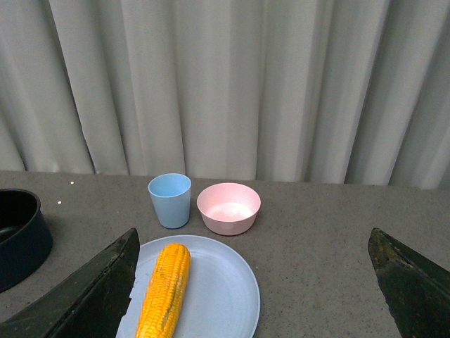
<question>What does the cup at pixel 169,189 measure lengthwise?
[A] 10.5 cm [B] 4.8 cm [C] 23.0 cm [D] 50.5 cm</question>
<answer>[A] 10.5 cm</answer>
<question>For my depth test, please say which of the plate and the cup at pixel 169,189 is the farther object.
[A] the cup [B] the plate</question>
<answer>[A] the cup</answer>
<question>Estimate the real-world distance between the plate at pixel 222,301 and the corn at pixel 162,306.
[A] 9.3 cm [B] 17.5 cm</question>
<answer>[A] 9.3 cm</answer>
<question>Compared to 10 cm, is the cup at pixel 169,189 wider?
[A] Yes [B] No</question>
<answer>[B] No</answer>
